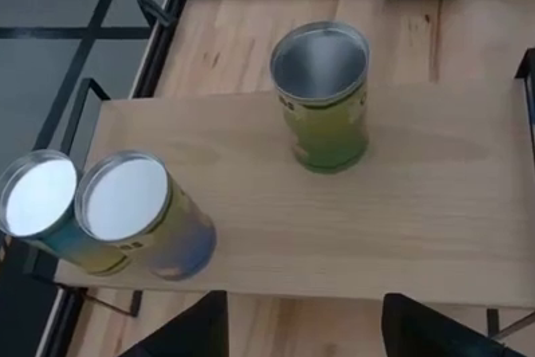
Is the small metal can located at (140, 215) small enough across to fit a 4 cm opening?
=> No
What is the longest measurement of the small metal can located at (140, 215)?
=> 11.0 cm
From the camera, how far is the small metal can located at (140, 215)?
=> 27.9 cm
